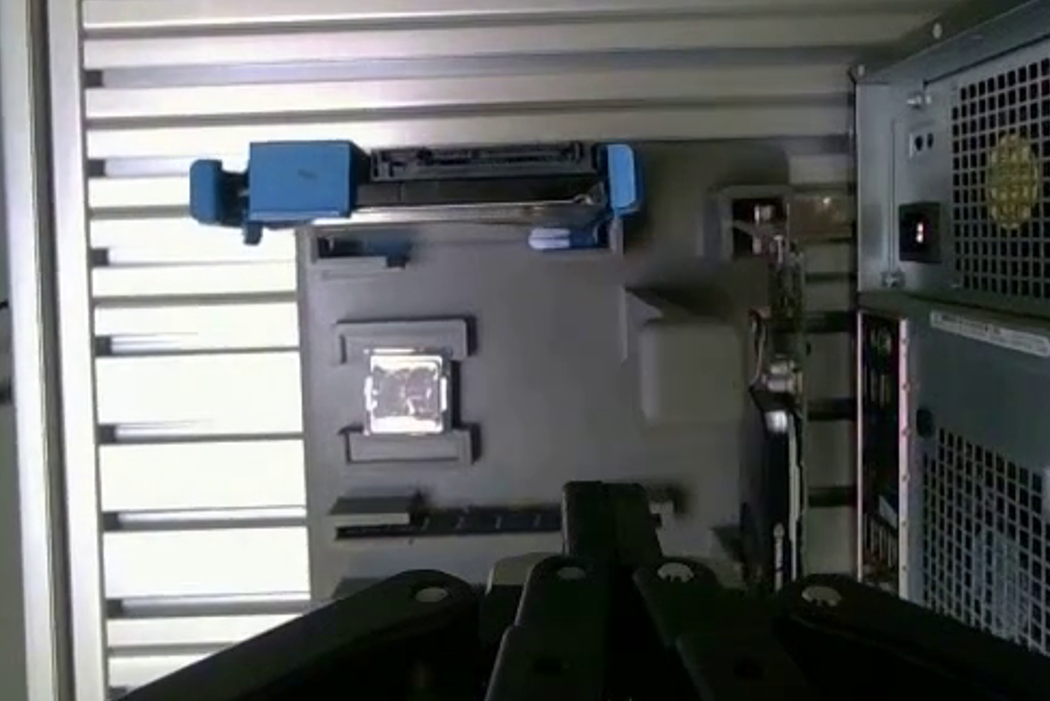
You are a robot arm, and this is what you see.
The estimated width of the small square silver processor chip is 4 centimeters.
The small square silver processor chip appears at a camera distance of 36 centimeters.
